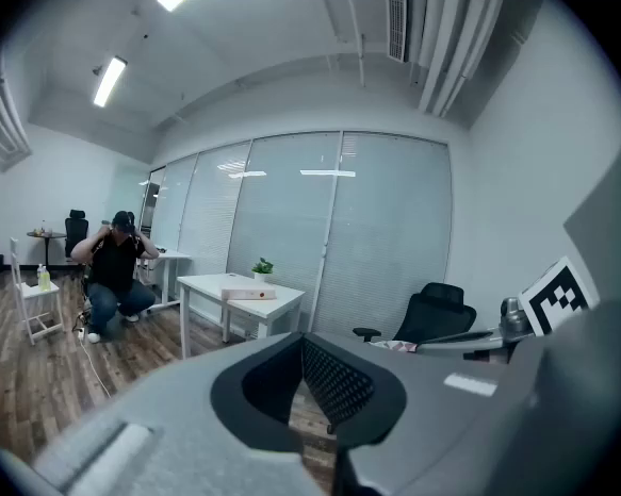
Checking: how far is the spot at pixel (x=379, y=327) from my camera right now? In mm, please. 1277 mm
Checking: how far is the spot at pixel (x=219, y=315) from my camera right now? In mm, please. 1704 mm
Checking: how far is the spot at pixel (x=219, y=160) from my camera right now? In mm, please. 1911 mm
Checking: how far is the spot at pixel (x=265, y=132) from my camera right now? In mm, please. 1726 mm
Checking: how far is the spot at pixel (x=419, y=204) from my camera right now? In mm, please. 1271 mm
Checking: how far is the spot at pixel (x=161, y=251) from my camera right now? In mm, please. 1661 mm
